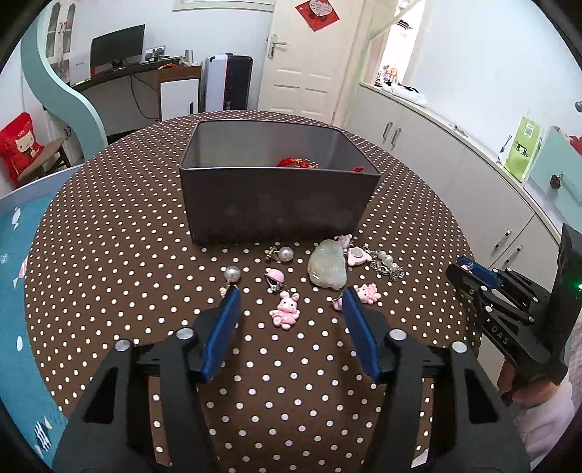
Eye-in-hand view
Work out how far the spot at pixel [203, 259] is from the camera's viewpoint. Give it in m. Just the number. 0.157
Check whether the spot at pixel [374, 234] lies at a greater depth than the spot at pixel [261, 311]. yep
Distance of the spot at pixel [261, 311] relative to the spot at pixel [410, 243]? Give it in m. Just the number. 0.166
In this picture, how far from the camera is the spot at pixel [139, 236]? Give it in m. Just the number. 0.158
Figure out the depth difference between the spot at pixel [410, 243] and the closer spot at pixel [163, 302]
Give it in m. Just the number. 0.084
